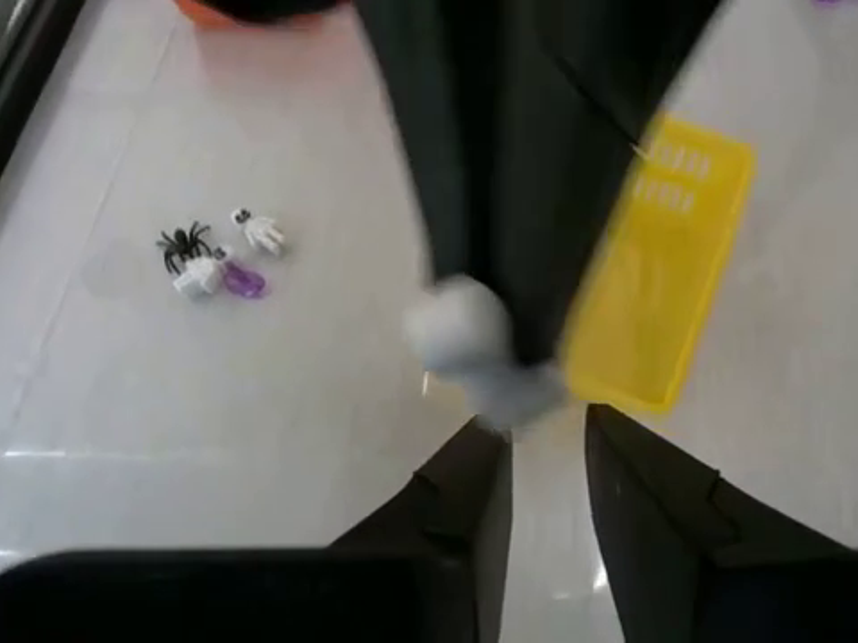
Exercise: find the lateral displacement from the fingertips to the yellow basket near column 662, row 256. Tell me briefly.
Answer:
Maybe 79mm to the right.
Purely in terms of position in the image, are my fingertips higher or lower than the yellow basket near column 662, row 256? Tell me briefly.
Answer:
The fingertips are lower in the image.
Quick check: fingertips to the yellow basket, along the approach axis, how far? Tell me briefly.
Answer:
Looks like 216mm.
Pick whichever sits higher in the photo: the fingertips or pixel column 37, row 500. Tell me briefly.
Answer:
In the photo, the fingertips appear higher than pixel column 37, row 500.
